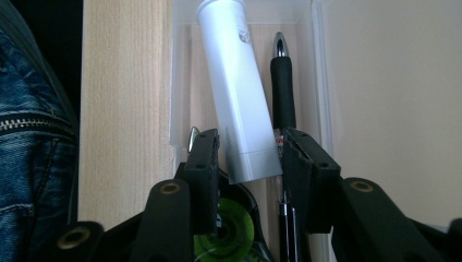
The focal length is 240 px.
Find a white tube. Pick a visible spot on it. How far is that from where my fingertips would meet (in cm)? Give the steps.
Where the fingertips would meet: at (249, 149), depth ≈ 11.2 cm
White tube: at (243, 114), depth ≈ 10.7 cm
Ahead = object depth − fingertip depth = 10.7 − 11.2 = -0.5 cm
Right of the fingertips ≈ -0.3 cm
Down from the fingertips ≈ -1.6 cm
Distance = √(ahead² + right² + down²) = √((-0.5)² + (-0.3)² + (-1.6)²) = 1.7 cm
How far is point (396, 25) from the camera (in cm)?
14.0
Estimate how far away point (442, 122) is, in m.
0.13
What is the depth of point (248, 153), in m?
0.10
